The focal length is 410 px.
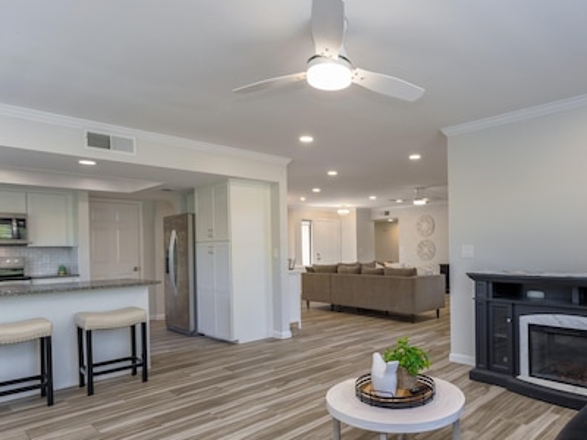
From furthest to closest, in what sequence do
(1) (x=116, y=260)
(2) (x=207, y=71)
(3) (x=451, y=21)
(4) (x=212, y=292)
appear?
(1) (x=116, y=260) → (4) (x=212, y=292) → (2) (x=207, y=71) → (3) (x=451, y=21)

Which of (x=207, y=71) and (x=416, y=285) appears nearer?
(x=207, y=71)

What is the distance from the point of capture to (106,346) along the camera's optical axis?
4.43 metres

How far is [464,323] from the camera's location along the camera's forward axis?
13.1ft

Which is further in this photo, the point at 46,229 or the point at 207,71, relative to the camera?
the point at 46,229

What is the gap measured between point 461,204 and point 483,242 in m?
0.47

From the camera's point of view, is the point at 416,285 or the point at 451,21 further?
the point at 416,285

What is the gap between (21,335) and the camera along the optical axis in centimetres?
357

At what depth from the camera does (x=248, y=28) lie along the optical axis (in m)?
2.51

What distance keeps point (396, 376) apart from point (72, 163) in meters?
4.00

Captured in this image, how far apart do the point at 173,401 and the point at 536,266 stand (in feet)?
11.3

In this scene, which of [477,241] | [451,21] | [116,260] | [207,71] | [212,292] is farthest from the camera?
[116,260]

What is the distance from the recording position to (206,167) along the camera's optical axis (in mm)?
5146

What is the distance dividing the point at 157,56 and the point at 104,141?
182 cm

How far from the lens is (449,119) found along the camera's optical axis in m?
3.93

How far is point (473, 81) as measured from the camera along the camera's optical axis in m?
3.04

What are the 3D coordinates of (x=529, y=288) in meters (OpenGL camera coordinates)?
(2.15, -0.62, -3.40)

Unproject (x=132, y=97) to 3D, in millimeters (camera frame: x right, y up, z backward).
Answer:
(-1254, 973, -3686)

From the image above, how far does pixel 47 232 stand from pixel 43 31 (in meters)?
4.59

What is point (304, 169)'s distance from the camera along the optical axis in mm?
6504

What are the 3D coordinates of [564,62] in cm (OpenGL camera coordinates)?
(189, 110, -267)

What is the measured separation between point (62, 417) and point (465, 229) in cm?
390

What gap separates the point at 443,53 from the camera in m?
2.65
